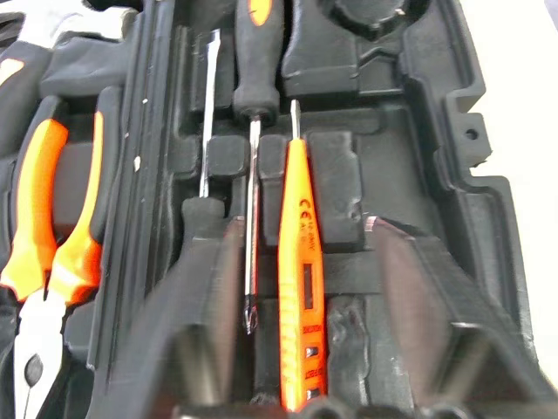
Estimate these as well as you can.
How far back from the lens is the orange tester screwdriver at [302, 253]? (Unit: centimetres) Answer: Estimated at 12.8 cm.
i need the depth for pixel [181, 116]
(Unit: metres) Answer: Around 0.165 m.
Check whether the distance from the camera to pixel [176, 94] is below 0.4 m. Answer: Yes
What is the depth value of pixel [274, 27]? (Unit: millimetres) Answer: Approximately 168 mm.
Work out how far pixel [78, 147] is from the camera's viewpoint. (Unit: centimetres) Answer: 17.2 cm.
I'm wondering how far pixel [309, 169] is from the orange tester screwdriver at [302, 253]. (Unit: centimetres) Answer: Close to 3.9 cm.
